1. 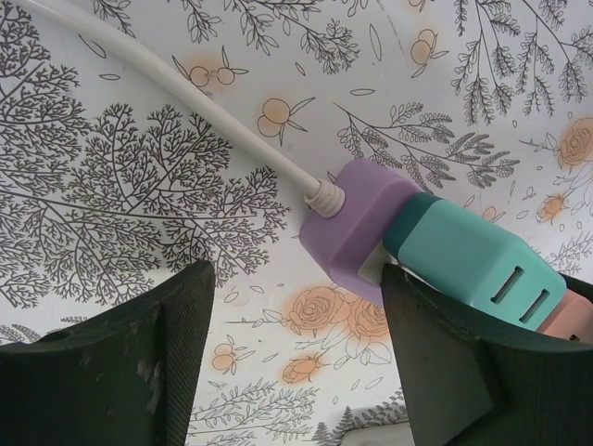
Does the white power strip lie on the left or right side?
right
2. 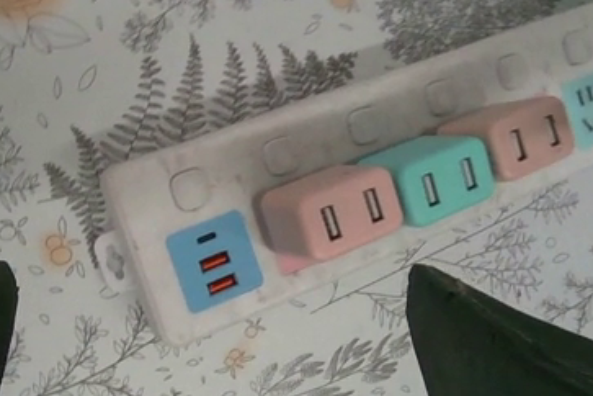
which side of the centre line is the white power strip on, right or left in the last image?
left
